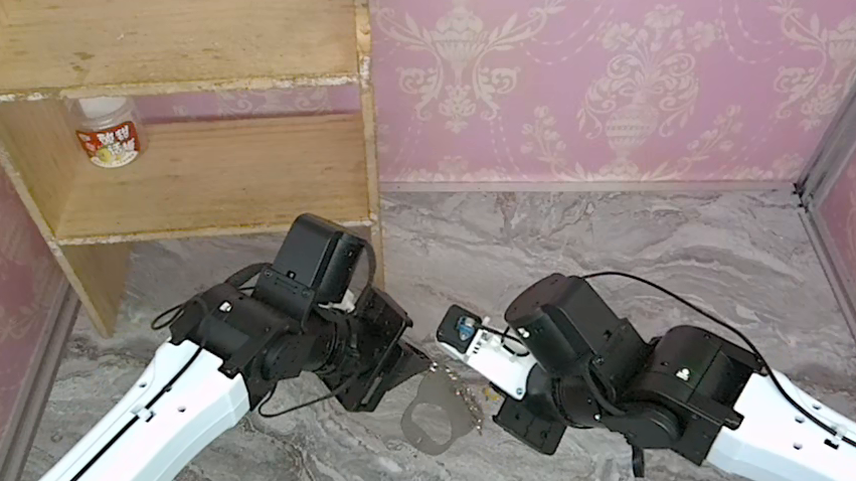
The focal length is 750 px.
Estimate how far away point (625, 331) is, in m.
0.553
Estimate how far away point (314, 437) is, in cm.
94.9
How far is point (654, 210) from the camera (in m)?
1.208
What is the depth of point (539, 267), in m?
1.132
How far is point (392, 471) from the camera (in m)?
0.923
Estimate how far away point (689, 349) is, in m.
0.513
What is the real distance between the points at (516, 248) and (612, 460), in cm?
36.3
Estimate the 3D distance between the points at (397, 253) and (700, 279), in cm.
45.6
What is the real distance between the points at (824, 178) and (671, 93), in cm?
32.2
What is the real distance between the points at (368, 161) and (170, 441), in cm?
43.7
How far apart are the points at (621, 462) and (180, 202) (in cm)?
63.7
